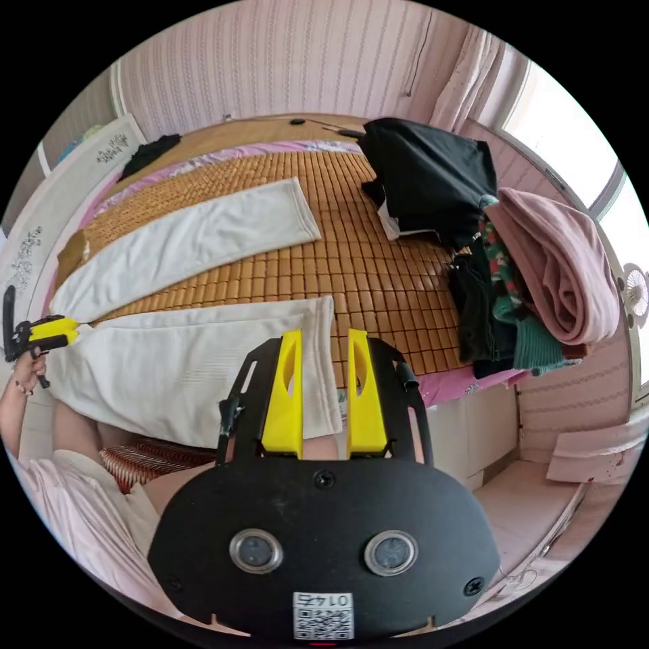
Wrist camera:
1. which one closer to camera, the spot at (214, 368) or the spot at (254, 241)?
spot at (214, 368)
2. Is the gap between the camera and the spot at (480, 247) smaller than 180 mm?
No.
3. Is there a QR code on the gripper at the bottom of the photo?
Yes, there is a QR code on a white label on the gripper.
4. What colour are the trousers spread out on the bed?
The trousers are white.
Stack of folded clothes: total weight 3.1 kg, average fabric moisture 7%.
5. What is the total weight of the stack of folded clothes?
3.1 kg
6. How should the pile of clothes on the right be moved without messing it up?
Support it from underneath and keep it level so the folded layers don't slide apart.
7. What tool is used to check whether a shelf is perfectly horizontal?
A spirit level
8. From this vantage point, how far off is the woven bamboo mat at (365, 270)? (in mm)
384
